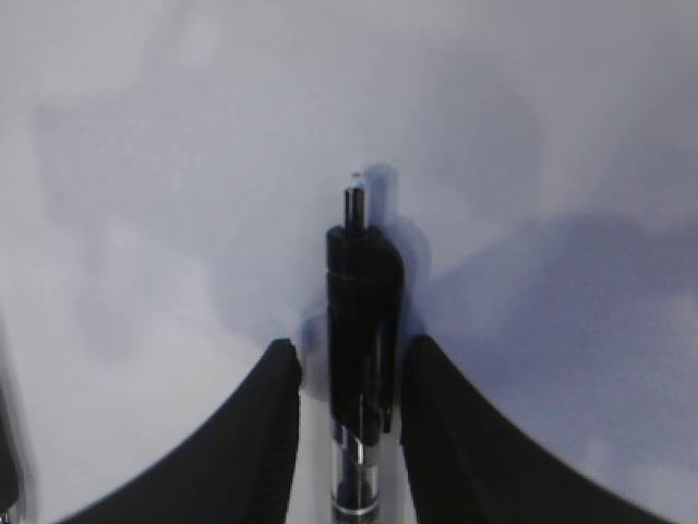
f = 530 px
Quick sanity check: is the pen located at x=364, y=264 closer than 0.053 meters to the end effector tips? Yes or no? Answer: Yes
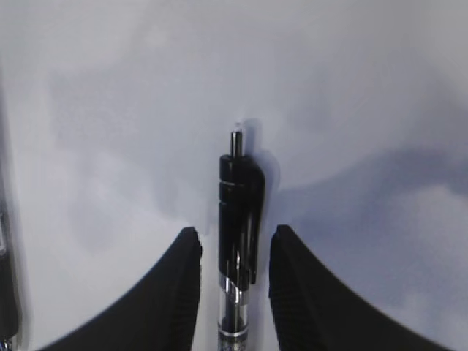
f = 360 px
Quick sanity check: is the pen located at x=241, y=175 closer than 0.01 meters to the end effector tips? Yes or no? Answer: No
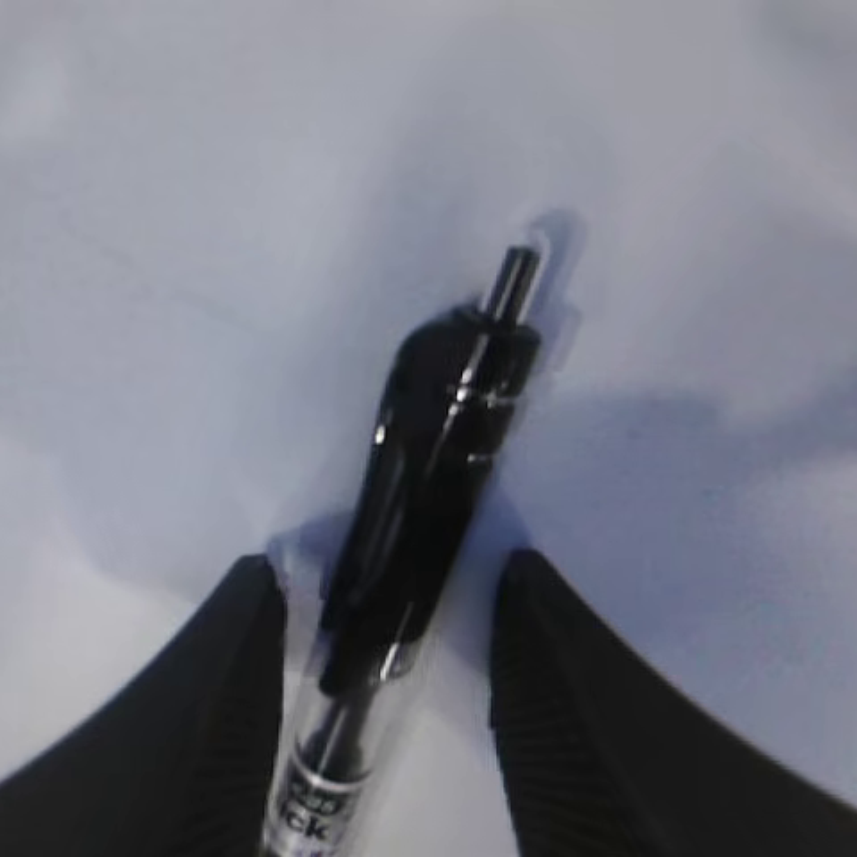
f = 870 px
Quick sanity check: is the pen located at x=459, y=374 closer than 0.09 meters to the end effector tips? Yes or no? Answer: Yes
